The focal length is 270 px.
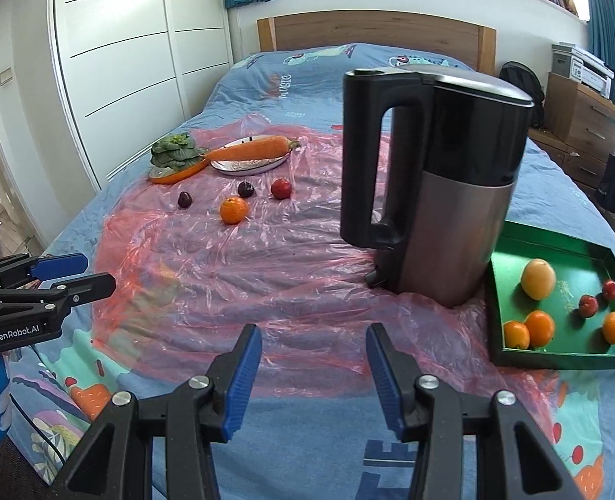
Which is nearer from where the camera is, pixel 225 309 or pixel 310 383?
pixel 310 383

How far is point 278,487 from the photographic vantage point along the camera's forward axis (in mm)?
157

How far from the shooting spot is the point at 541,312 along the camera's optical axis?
20.6 cm

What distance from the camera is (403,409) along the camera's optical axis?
66 millimetres

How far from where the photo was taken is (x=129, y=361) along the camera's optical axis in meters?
0.253

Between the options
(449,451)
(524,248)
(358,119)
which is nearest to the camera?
(449,451)

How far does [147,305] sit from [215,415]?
30.7 centimetres

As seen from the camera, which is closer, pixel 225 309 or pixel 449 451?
pixel 449 451

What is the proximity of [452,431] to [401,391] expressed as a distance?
2.2 cm

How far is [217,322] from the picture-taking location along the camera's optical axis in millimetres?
284

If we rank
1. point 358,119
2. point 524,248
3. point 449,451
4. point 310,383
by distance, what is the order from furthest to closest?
point 524,248 > point 310,383 > point 358,119 > point 449,451

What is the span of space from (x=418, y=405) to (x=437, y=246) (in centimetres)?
19.4

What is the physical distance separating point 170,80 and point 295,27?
0.884 metres

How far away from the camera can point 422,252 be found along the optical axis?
247 mm

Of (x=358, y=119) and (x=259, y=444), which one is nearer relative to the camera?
(x=358, y=119)

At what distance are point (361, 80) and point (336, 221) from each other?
251 millimetres

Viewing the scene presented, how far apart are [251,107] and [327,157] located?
67.9 centimetres

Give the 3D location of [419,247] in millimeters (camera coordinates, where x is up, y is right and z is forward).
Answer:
(3, 107, 246)

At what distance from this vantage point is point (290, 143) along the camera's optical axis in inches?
22.16

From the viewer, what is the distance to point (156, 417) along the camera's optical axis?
0.061 meters

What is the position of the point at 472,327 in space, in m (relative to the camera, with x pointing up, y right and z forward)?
(-0.080, 0.173, 0.241)

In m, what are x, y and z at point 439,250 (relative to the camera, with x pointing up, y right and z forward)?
(0.001, 0.123, 0.234)

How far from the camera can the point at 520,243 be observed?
1.062ft
